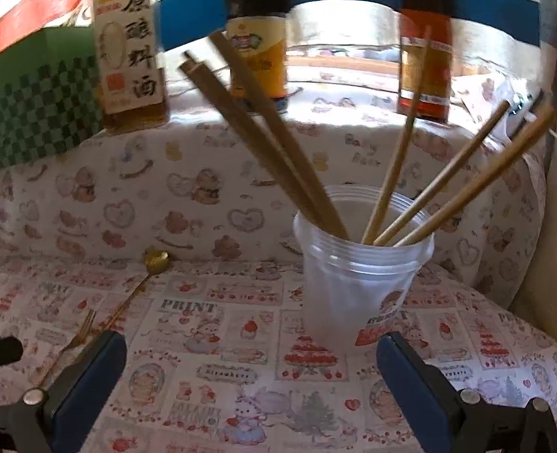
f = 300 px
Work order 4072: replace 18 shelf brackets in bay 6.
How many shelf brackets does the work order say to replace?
18 shelf brackets
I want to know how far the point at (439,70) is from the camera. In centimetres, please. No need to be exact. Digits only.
24
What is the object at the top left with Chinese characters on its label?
A bottle
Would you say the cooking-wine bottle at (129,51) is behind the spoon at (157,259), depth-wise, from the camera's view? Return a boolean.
False
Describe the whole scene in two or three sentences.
A translucent plastic cup holding several wooden sticks stands on a surface covered with a patterned cloth of hearts and cartoon animals. A small spoon and fork lie to the left, and bottles line the back. Dark gripper fingers show at the lower edges.
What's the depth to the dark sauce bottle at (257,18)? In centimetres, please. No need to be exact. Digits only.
22
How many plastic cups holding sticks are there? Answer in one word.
One
